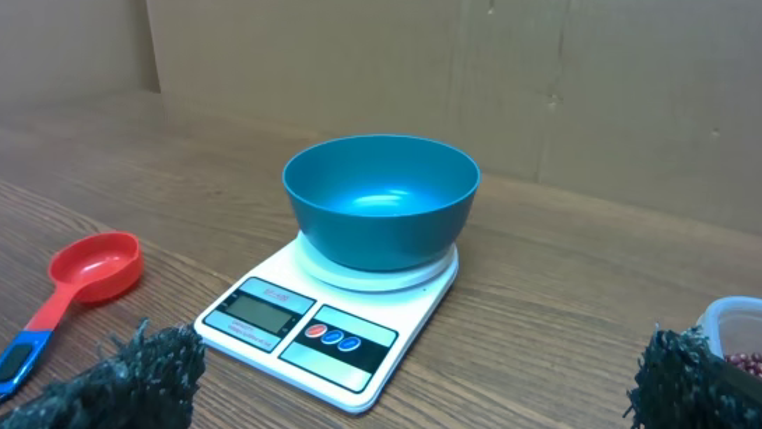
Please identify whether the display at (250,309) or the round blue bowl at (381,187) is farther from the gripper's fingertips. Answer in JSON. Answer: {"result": "round blue bowl"}
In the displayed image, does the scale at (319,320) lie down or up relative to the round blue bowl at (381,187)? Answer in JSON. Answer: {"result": "down"}
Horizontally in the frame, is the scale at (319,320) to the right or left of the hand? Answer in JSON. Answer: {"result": "left"}
